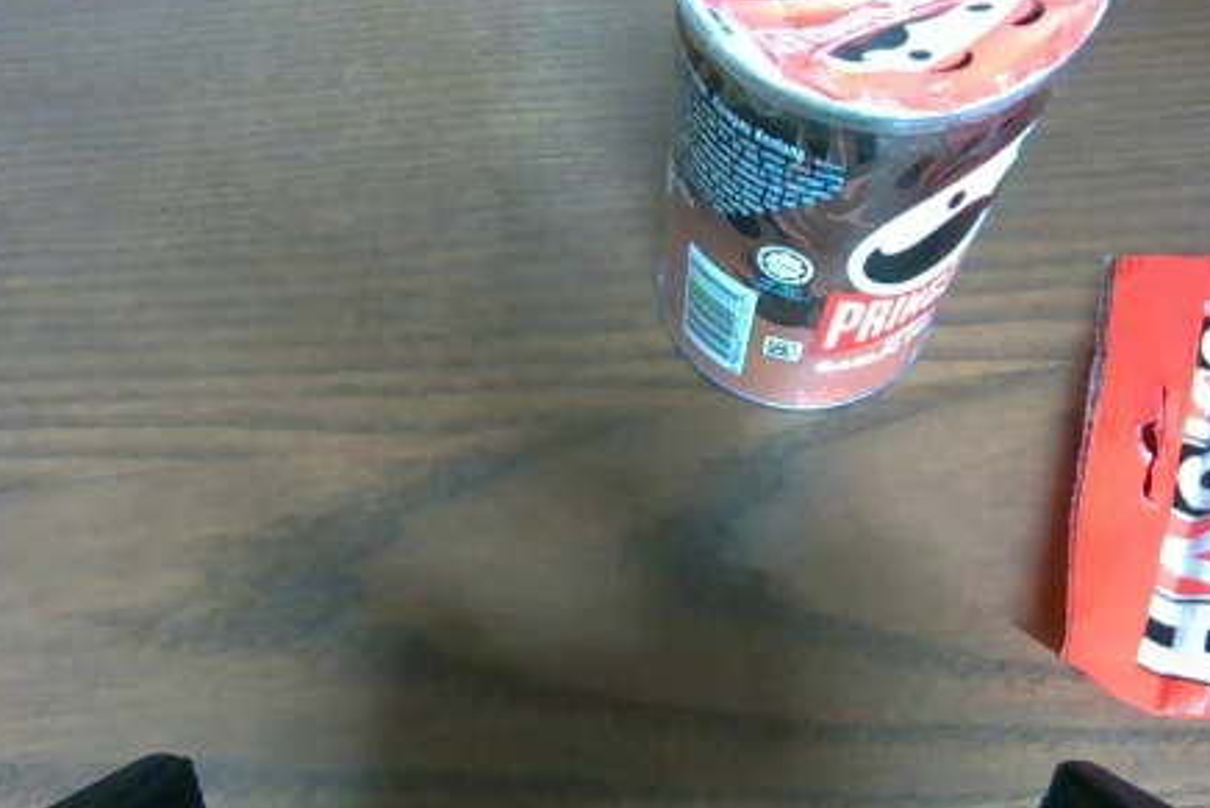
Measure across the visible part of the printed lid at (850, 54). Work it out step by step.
Real span ≈ 4.9 cm
Edges: (728, 54), (1072, 54)
Span in pixels = 1072 - 728 = 344 px
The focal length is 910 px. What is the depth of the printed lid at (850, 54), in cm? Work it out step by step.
Depth = focal length · real span / span in pixels = 910 · 4.9 / 344 = 13.0 cm
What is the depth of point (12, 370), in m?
0.23
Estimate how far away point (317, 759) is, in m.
0.19
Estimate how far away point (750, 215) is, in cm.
15.7
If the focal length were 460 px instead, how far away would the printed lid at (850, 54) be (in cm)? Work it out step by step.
Depth = focal length · real span / span in pixels = 460 · 4.9 / 344 = 6.6 cm
